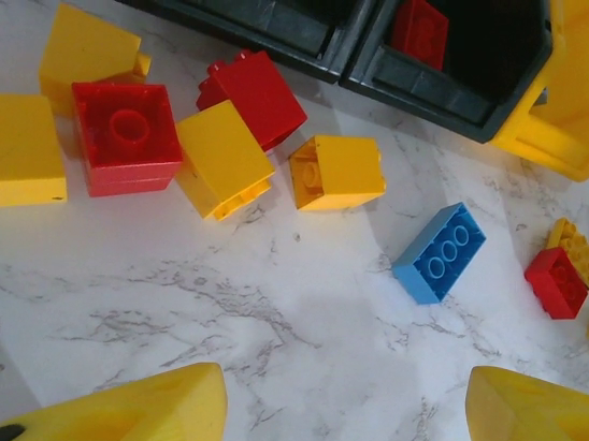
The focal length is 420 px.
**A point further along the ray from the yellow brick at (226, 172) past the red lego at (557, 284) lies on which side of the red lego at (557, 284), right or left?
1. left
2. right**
2

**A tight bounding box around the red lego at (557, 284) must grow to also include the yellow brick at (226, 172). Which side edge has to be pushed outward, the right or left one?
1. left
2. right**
1

